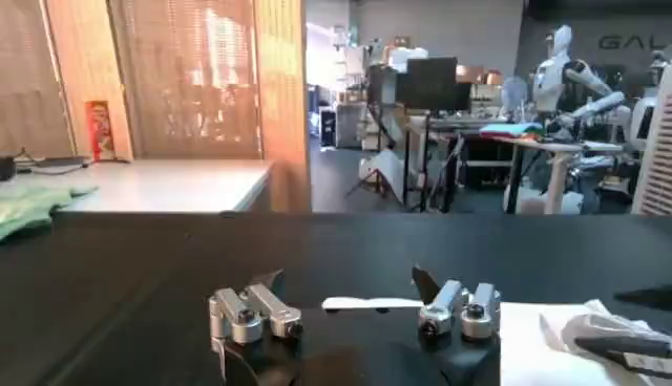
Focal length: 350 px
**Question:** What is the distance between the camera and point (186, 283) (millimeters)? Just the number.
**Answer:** 431

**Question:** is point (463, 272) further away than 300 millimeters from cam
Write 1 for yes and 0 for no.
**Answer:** 1

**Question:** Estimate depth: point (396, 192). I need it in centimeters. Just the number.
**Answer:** 346.2

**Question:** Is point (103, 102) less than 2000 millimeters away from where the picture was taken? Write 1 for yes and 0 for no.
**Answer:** 1

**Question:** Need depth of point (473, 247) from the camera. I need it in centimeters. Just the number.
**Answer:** 53.4

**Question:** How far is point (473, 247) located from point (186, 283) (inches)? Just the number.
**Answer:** 16.3

